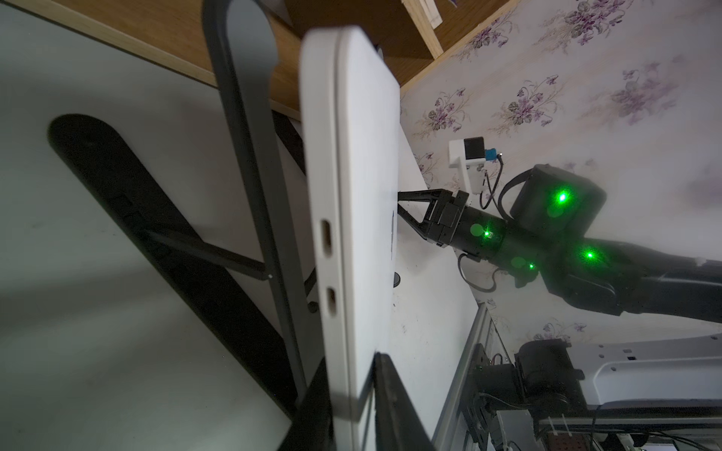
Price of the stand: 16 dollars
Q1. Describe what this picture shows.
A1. A slim white device rests by a dark stand on a white table, with dark gripper fingers at its lower edge and a black robot arm with green lights in front of floral wallpaper.

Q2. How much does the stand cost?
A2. The stand costs 16 dollars.

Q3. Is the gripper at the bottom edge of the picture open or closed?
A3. The gripper looks closed on the edge of the white device.

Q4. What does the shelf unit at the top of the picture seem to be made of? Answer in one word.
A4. Wood

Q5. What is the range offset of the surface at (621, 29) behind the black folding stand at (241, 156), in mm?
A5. About 477 mm.

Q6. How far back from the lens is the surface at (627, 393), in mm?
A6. About 327 mm.

